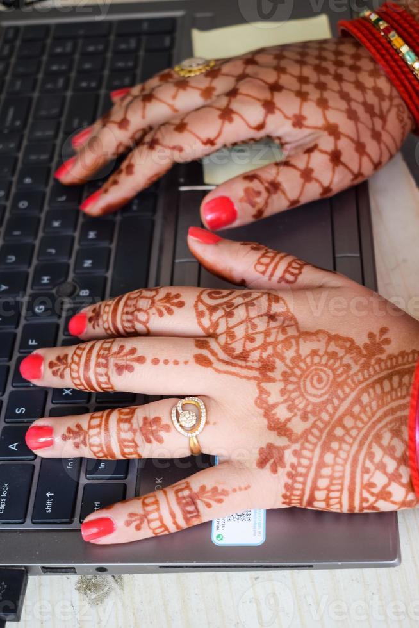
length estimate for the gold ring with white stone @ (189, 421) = 2.2 cm
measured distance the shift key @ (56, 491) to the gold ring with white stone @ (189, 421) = 5.6 cm
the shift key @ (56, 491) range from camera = 35.4 cm
